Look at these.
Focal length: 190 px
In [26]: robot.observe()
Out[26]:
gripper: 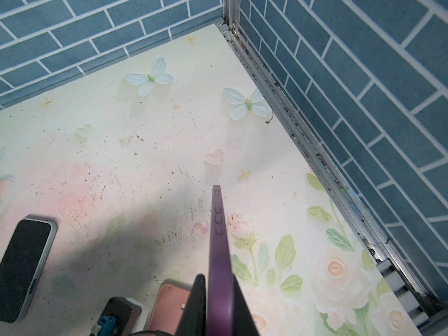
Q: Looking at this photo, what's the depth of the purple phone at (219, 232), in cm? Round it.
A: about 9 cm
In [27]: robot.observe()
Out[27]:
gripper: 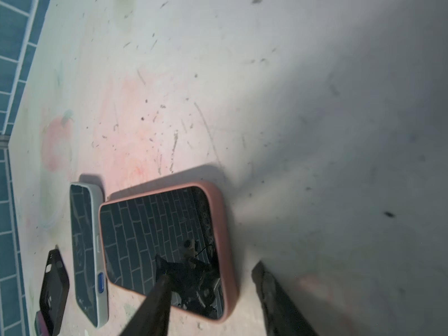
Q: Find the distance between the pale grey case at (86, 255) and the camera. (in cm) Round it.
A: about 20 cm
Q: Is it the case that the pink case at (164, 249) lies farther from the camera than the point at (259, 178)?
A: yes
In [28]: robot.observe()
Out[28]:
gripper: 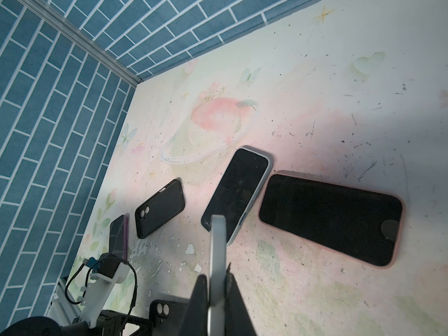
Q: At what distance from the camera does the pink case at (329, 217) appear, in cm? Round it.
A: about 23 cm
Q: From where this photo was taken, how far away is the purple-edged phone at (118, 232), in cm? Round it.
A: about 47 cm
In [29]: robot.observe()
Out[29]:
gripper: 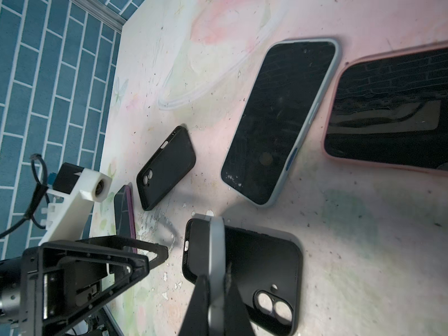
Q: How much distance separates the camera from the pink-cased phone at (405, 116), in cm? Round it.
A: about 13 cm
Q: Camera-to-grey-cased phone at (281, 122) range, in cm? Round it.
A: about 19 cm
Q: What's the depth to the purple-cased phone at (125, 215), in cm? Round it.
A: about 38 cm
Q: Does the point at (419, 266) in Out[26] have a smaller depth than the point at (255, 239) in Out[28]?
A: no
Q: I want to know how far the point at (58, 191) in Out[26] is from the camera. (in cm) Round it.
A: about 36 cm
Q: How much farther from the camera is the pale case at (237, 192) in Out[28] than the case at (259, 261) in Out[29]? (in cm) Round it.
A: 13 cm
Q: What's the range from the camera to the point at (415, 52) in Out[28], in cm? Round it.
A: about 25 cm
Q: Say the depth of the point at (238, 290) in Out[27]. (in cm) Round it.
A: about 11 cm
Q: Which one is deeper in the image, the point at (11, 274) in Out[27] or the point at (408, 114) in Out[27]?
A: the point at (11, 274) in Out[27]
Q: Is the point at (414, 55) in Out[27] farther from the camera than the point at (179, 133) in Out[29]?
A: no
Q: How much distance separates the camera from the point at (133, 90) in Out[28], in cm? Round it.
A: about 79 cm
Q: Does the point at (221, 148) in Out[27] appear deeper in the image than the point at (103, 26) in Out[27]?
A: no
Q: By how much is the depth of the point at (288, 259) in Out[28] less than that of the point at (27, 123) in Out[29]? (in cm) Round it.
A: 22 cm
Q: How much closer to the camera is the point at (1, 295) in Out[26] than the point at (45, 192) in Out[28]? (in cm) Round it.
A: 28 cm
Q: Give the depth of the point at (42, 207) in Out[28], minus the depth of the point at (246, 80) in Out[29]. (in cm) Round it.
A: 32 cm
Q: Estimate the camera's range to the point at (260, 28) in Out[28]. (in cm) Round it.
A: about 43 cm
